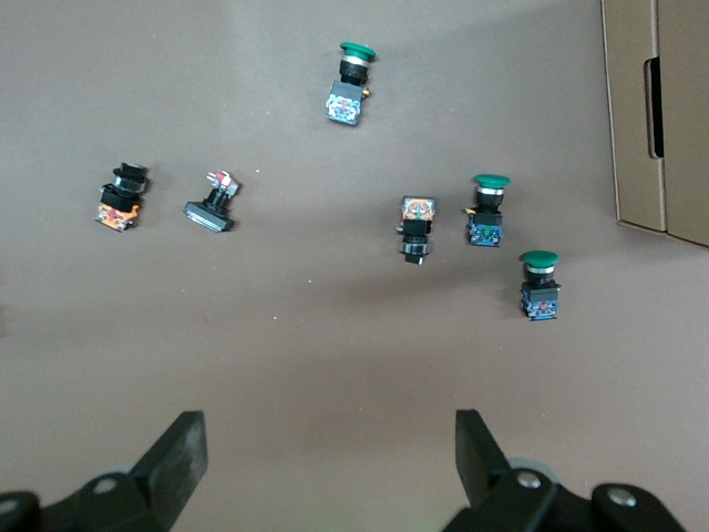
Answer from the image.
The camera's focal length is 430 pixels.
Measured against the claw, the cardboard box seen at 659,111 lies right.
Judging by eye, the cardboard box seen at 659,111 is 38.7 centimetres from the camera.
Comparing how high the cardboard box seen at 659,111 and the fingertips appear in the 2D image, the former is higher.
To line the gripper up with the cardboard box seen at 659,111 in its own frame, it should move 28.9 centimetres right and 17.5 centimetres up.
